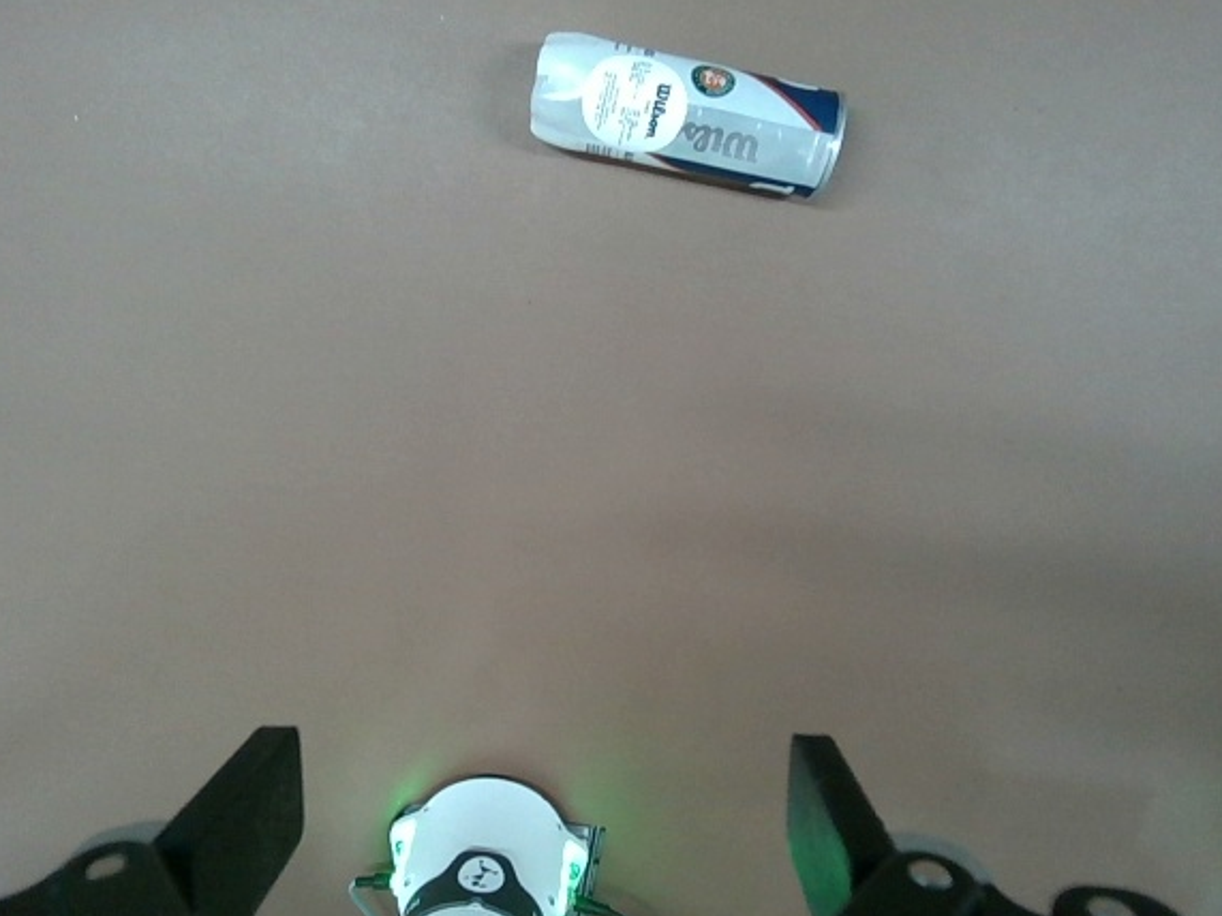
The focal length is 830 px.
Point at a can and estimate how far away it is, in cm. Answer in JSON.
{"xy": [608, 99], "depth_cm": 55.1}
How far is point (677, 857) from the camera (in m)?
0.804
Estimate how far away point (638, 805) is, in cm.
78.8
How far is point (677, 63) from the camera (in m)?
0.557
